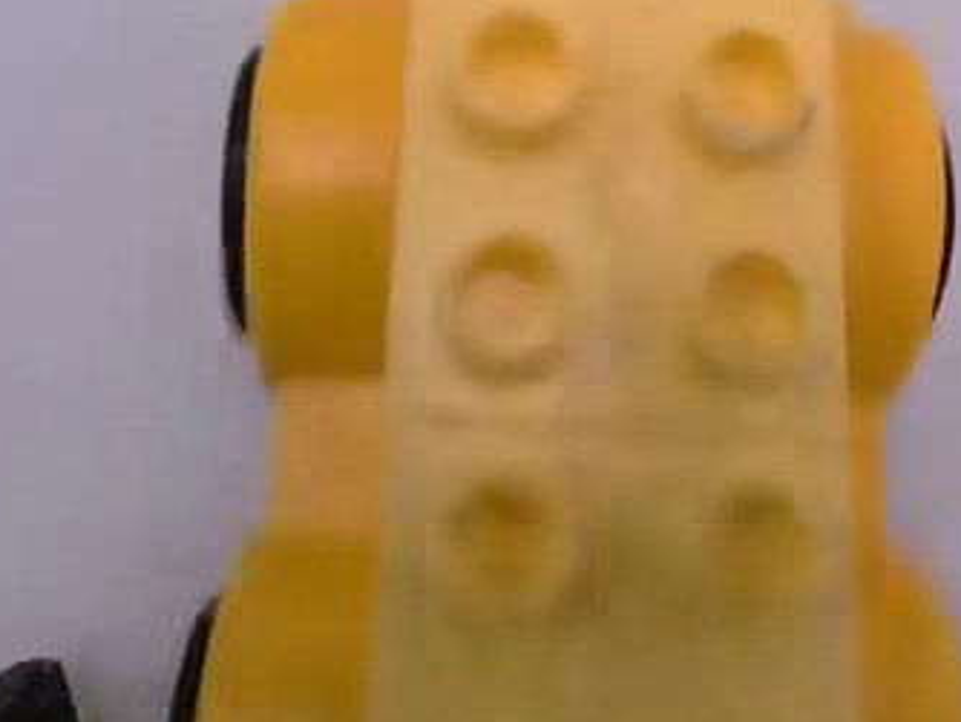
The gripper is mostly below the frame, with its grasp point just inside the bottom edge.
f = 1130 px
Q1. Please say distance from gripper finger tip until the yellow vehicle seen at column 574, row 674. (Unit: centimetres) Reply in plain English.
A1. Straight-line range from the fingertips to the yellow vehicle seen at column 574, row 674: 3 cm.

